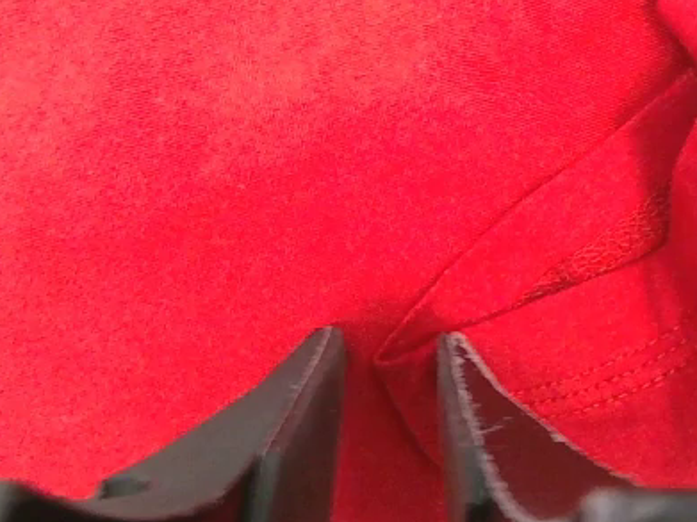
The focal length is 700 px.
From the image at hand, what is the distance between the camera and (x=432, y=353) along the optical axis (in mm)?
151

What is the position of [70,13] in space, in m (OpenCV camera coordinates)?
(-0.056, -0.051, 0.146)

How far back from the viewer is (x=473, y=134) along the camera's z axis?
14.9 cm

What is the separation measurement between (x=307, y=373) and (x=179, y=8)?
0.082 metres

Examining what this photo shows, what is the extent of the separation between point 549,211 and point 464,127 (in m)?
0.027

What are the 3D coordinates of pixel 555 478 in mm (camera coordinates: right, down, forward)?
(22, 23, 73)

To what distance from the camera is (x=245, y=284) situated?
0.151m

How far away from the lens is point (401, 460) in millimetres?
153

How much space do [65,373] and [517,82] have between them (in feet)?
0.374

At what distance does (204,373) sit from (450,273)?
0.056 m

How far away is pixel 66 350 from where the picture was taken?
0.151 m

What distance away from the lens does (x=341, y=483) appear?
154mm

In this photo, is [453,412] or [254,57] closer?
[453,412]

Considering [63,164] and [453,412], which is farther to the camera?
[63,164]

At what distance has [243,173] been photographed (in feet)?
0.489

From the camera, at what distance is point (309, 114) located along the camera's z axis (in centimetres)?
14.8

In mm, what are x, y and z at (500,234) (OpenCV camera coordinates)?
(33, -6, 151)

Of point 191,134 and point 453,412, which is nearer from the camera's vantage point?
point 453,412

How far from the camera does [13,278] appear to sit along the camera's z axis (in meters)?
0.150

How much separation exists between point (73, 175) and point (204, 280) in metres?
0.034
